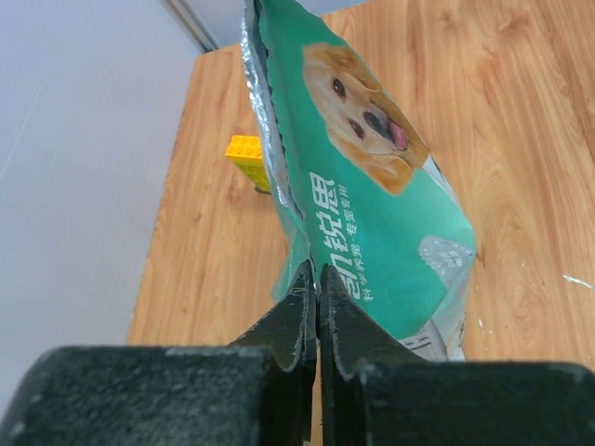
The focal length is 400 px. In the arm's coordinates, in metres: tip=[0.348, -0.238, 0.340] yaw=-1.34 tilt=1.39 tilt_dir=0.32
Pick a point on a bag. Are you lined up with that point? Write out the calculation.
Bag: pixel (375, 222)
Where the gripper would land if it went straight down: (448, 377)
Gap right in the image ≈ 0.005 m (measured parallel to the ground, though from here the point appears left of the landing spot)
Gap up in the image ≈ 0.049 m
Image right, in the arm's axes = (cos(yaw), sin(yaw)) = (cos(-1.34), sin(-1.34)) = (0.229, -0.973)
Image up, in the arm's axes = (-sin(yaw), cos(yaw)) = (0.973, 0.229)
Move = gap right × image right + gap up × image up = 0.005 × (0.229, -0.973) + 0.049 × (0.973, 0.229) = (0.049, 0.006) m
Goal = tip + move = (0.348, -0.238) + (0.049, 0.006) = (0.397, -0.232) m
Distance to move = √(0.049² + 0.006²) = 0.049 m
Lined up (within 0.02 m)? 0.049 ≥ 0.02, so no
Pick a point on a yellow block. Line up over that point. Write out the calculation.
Yellow block: pixel (243, 150)
Where the gripper would land if it went straight down: (448, 377)
Gap right in the image ≈ -0.204 m
Gap up in the image ≈ 0.268 m
Image right, in the arm's axes = (cos(yaw), sin(yaw)) = (cos(-1.34), sin(-1.34)) = (0.229, -0.973)
Image up, in the arm's axes = (-sin(yaw), cos(yaw)) = (0.973, 0.229)
Move = gap right × image right + gap up × image up = -0.204 × (0.229, -0.973) + 0.268 × (0.973, 0.229) = (0.214, 0.260) m
Goal = tip + move = (0.348, -0.238) + (0.214, 0.260) = (0.562, 0.022) m
Distance to move = √(0.214² + 0.260²) = 0.337 m
Already lined up (within 0.02 m)? 0.337 ≥ 0.02, so no
